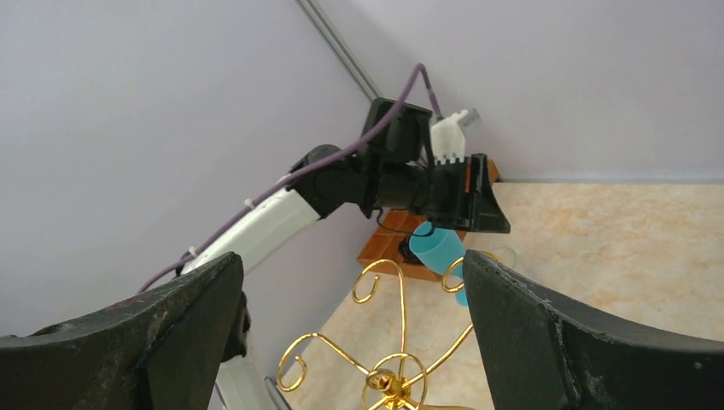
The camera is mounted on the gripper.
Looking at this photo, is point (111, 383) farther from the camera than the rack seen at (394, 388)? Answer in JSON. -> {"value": false}
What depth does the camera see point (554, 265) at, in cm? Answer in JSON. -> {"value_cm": 64.8}
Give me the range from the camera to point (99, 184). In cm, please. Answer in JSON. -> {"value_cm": 72.1}
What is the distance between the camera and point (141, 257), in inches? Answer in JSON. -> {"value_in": 30.1}
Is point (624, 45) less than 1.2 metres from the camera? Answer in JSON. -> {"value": true}
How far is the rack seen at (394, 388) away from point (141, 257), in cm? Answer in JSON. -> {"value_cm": 69.3}
